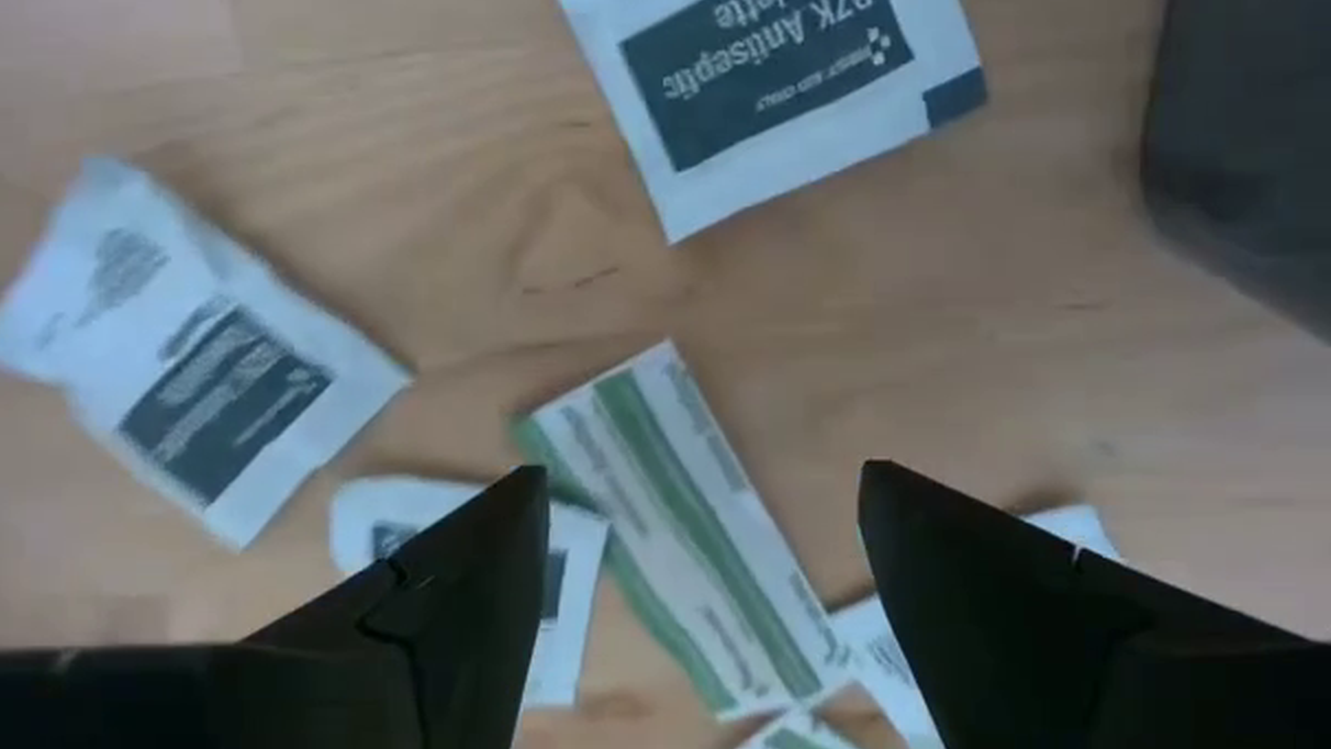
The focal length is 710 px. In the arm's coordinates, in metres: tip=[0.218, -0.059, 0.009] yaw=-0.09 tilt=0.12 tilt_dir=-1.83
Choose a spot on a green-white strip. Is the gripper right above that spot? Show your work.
Green-white strip: pixel (681, 519)
Going straight down, the gripper lands at: (694, 431)
Offset right in the picture ≈ -0.002 m
Offset up in the picture ≈ -0.019 m
Picture right, in the arm's axes = (cos(yaw), sin(yaw)) = (cos(-0.09), sin(-0.09)) = (0.996, -0.090)
Picture up, in the arm's axes = (-sin(yaw), cos(yaw)) = (0.090, 0.996)
Move = offset right × picture right + offset up × picture up = -0.002 × (0.996, -0.090) + (-0.019) × (0.090, 0.996) = (-0.004, -0.019) m
Goal = tip + move = (0.218, -0.059) + (-0.004, -0.019) = (0.214, -0.078) m
Distance to move = √((-0.004)² + (-0.019)²) = 0.019 m
Lined up (within 0.02 m)? 0.019 < 0.02, so yes
